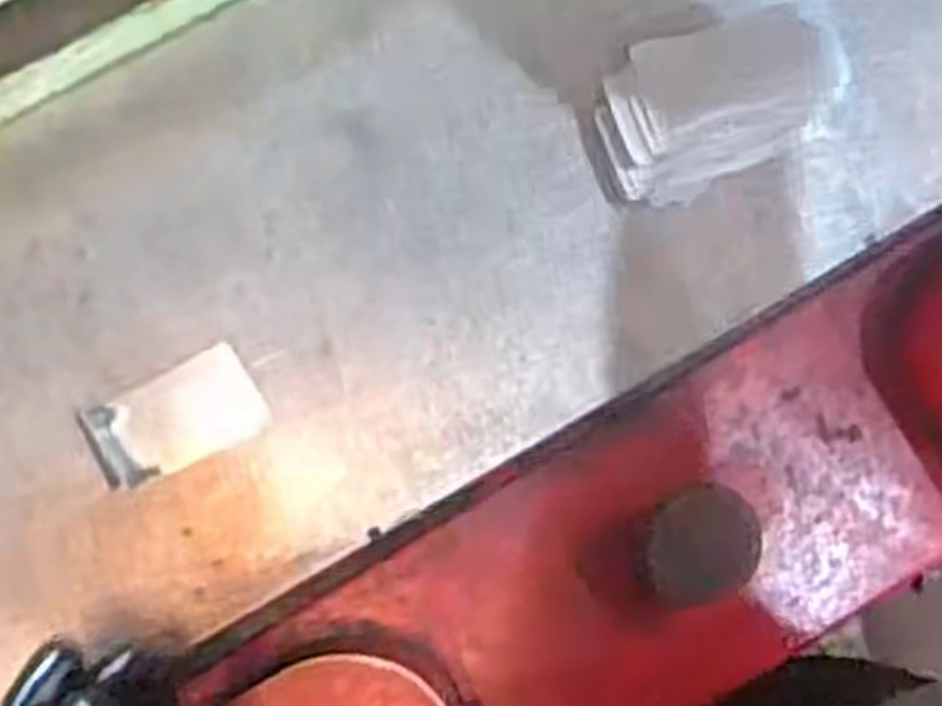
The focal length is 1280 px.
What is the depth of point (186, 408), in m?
0.497
